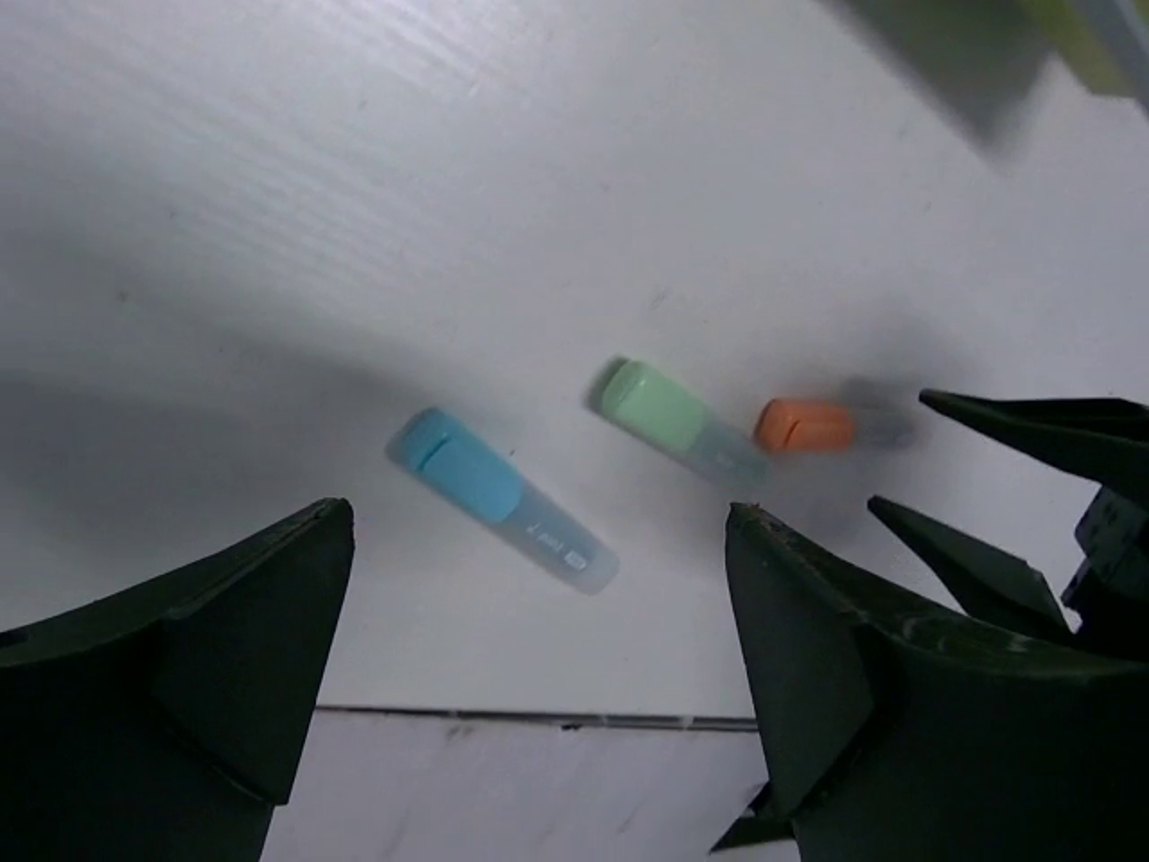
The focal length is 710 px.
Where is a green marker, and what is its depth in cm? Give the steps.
Position in the image: (643, 403)
Edge pixels: (672, 454), (703, 404)
Apparent size = sqrt((703 - 672)^2 + (454 - 404)^2) = 59 px
Physical size ≈ 2.3 cm
Distance from the camera = focal length * physical size / apparent size = 710 * 2.3 / 59 = 27.7 cm
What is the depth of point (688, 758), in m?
0.431
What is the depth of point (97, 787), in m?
0.070
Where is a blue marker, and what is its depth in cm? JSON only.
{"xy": [437, 449], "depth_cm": 23.4}
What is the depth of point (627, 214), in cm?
24.1
